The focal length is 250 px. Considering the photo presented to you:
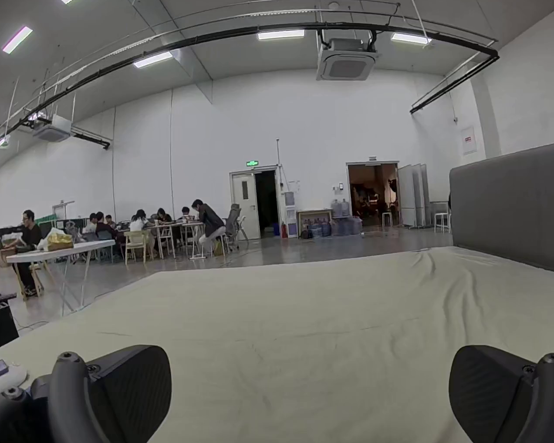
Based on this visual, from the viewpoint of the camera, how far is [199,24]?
320.0cm

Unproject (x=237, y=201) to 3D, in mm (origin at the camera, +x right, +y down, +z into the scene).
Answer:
(-1178, -588, 7333)

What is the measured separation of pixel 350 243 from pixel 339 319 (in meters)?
4.735

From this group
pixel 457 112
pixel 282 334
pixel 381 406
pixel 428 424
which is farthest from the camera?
pixel 457 112

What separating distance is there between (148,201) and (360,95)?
7.536 m

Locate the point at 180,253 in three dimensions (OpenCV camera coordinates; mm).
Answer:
(-2366, 765, 5779)

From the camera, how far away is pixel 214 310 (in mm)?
821

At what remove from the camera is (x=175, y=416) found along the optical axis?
1.035ft

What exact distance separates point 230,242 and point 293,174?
2.850 meters

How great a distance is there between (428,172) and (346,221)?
340.3 cm

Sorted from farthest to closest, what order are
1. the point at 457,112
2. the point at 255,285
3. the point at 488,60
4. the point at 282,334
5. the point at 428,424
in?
1. the point at 457,112
2. the point at 488,60
3. the point at 255,285
4. the point at 282,334
5. the point at 428,424

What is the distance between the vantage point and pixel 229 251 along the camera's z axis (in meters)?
5.376

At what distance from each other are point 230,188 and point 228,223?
2.175 metres

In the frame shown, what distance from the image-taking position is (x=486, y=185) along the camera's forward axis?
94.7 cm

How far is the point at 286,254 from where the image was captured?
15.559 ft

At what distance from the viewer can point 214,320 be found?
729 mm

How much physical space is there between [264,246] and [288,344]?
5494 millimetres

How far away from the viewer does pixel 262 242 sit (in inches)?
264.56

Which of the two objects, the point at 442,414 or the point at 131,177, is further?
the point at 131,177

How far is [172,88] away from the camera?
7223mm

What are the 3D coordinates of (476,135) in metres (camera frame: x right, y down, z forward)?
(6.038, -2.723, 5.665)

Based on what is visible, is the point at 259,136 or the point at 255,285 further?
the point at 259,136

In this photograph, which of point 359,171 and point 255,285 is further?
point 359,171
